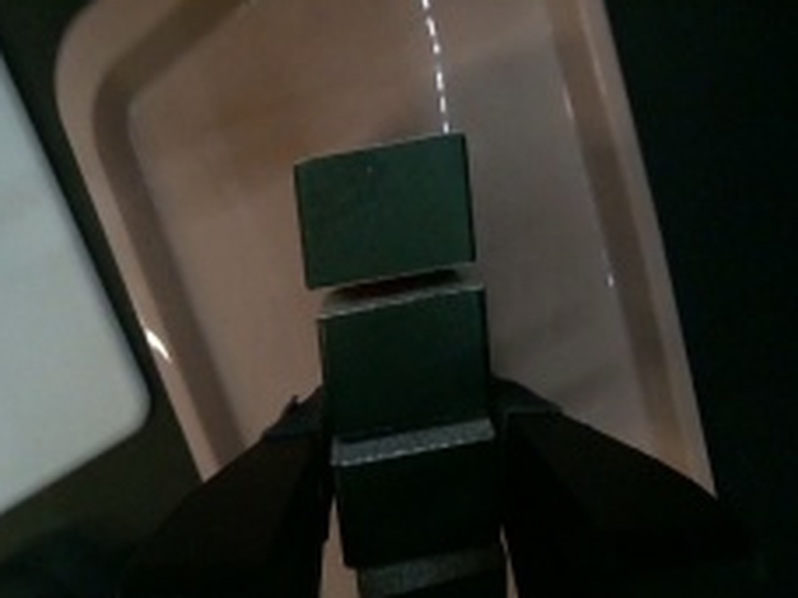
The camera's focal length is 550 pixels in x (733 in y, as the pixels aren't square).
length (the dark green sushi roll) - 0.031 m
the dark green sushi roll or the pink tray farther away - the pink tray
